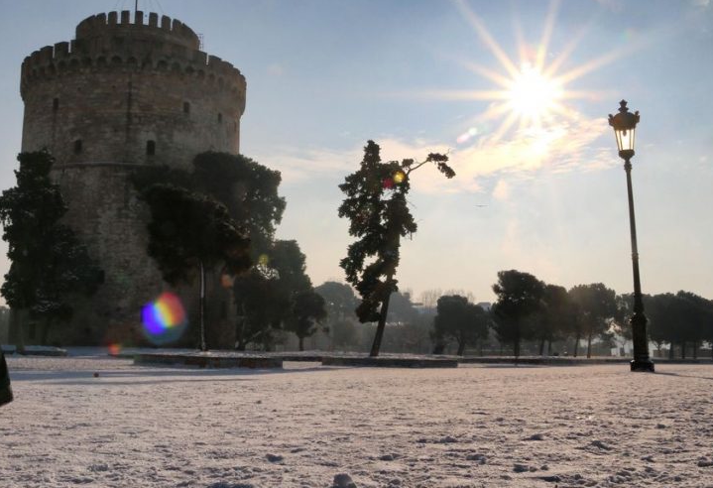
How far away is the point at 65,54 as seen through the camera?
37026 mm

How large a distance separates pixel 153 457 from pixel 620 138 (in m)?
13.1

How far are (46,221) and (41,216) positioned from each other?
31 cm

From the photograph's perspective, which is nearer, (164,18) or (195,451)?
(195,451)

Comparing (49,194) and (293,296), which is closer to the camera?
(49,194)

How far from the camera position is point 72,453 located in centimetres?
281

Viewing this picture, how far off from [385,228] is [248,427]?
62.4 ft

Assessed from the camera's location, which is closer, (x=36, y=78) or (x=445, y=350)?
(x=36, y=78)

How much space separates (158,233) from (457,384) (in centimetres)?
1960

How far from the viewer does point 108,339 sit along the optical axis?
117 feet

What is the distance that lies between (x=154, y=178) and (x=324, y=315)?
15.2 meters

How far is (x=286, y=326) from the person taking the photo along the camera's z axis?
45.4m

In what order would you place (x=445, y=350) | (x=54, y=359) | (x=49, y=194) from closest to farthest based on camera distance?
(x=54, y=359) → (x=49, y=194) → (x=445, y=350)

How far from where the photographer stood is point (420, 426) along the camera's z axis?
401 cm

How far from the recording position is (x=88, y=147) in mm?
36978

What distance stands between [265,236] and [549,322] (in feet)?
78.8

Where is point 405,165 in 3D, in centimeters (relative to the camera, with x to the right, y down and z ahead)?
(157, -260, 2283)

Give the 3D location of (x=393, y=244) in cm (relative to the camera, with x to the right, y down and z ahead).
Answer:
(118, 1, 2283)

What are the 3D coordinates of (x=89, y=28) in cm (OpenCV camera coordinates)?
(-1513, -1224, 3778)

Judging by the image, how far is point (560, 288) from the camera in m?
54.4

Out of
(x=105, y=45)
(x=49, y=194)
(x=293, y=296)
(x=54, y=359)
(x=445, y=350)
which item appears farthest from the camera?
(x=445, y=350)

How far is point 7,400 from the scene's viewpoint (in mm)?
4163

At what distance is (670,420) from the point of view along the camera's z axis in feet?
14.7
